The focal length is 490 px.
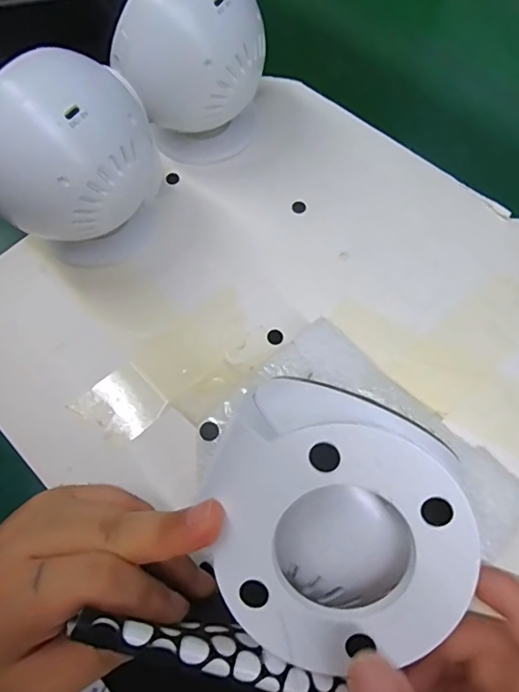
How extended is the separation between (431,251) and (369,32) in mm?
1219

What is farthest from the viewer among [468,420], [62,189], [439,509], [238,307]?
[238,307]

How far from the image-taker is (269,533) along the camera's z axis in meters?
0.166

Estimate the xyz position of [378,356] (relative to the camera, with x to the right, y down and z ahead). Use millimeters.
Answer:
(76, 7, 311)

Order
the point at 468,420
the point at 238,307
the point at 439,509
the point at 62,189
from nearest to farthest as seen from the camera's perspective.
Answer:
the point at 439,509 < the point at 62,189 < the point at 468,420 < the point at 238,307

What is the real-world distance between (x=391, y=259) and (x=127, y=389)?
0.199 metres

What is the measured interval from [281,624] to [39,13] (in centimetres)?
48.5

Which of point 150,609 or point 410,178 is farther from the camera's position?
point 410,178

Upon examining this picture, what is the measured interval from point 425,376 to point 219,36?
24.5cm

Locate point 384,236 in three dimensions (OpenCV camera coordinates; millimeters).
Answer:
(90, -78, 349)

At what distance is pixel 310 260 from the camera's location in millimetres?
345

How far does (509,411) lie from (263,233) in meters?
0.202

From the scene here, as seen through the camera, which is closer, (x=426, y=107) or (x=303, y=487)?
(x=303, y=487)

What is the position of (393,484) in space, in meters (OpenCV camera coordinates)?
(0.043, 0.045, 0.159)

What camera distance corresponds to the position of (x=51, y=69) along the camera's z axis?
265 millimetres

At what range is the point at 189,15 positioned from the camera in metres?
0.293

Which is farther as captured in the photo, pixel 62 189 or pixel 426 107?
pixel 426 107

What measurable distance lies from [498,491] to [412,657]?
107 mm

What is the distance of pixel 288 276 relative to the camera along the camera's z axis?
34.1cm

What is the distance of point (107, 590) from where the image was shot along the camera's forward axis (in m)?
0.159

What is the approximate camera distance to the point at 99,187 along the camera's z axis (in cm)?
27.6

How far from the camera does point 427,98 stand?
4.395 ft

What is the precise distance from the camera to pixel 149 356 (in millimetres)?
319
